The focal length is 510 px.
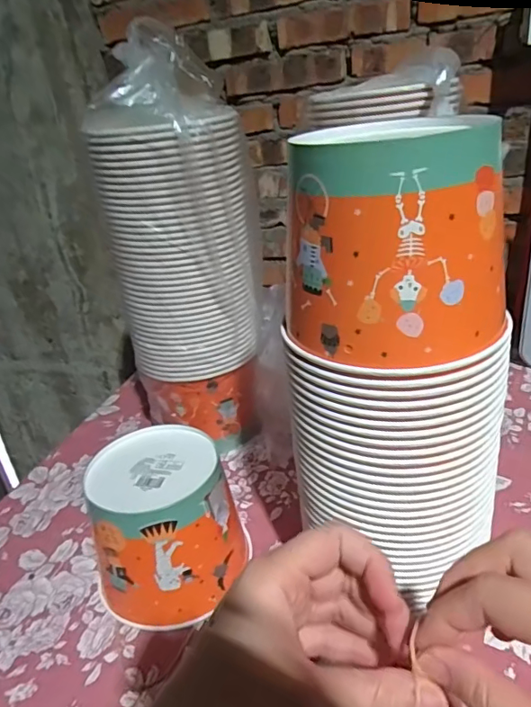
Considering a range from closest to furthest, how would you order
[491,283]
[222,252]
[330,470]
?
[491,283]
[330,470]
[222,252]

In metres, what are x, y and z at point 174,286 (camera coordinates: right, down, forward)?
(-0.106, -0.078, 0.592)

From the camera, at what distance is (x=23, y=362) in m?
1.254

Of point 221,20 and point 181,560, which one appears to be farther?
point 221,20

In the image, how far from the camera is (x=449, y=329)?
31.1 centimetres

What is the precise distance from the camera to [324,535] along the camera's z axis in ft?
0.810

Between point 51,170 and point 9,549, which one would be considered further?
point 51,170

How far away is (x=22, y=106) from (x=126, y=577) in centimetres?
85.9

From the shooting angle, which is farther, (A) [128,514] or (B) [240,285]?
(B) [240,285]

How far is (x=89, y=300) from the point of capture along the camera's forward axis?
1.095 m

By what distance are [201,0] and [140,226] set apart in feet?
1.901

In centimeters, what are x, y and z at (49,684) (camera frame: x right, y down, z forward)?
(-19.3, 29.7, 45.7)

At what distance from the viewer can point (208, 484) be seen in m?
0.472

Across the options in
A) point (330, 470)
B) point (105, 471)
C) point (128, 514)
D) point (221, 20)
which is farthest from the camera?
point (221, 20)

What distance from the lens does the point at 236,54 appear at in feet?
3.026

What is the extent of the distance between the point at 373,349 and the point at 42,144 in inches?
35.26

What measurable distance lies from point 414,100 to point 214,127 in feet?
0.682

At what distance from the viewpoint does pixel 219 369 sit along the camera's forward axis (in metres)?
0.652

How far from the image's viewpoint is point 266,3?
87.1 cm

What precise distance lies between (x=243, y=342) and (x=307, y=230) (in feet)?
1.138

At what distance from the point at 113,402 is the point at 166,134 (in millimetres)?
498

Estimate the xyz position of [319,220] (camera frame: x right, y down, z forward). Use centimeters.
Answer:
(3.3, -8.1, 31.1)

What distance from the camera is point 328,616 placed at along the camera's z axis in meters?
0.266
